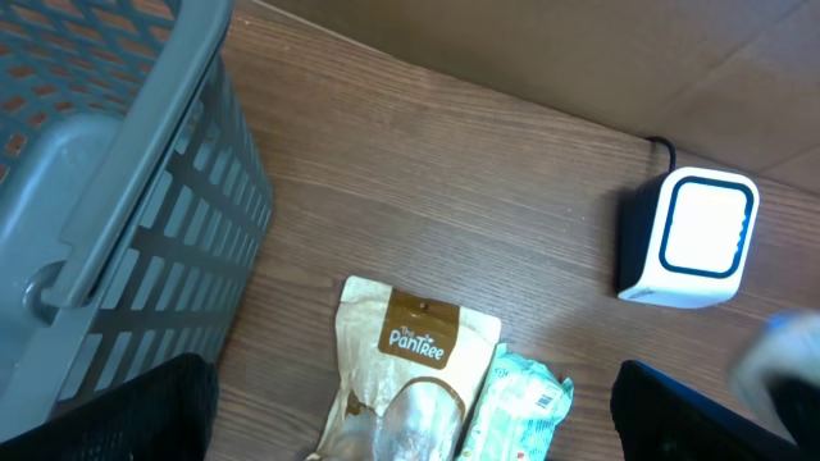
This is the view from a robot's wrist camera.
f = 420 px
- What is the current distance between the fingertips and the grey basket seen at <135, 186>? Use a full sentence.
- The gap between the jaw tips and the grey basket seen at <135, 186> is about 0.122 meters.
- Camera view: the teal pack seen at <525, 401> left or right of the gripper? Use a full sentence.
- With the gripper as reference, the teal pack seen at <525, 401> sits to the right.
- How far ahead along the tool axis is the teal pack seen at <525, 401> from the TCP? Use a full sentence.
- To be level with the teal pack seen at <525, 401>, the gripper must still advance 0.197 meters.
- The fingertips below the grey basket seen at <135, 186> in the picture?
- Yes.
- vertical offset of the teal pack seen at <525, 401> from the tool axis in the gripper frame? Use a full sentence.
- The up/down move of the end effector in its own frame that lines it up with the teal pack seen at <525, 401> is 0.229 meters down.
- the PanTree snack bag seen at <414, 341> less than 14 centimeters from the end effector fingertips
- No
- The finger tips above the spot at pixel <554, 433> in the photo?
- Yes.
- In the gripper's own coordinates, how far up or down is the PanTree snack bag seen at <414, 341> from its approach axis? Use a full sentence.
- The up/down offset of the PanTree snack bag seen at <414, 341> from the tool axis, in the tool frame, is 0.176 meters down.
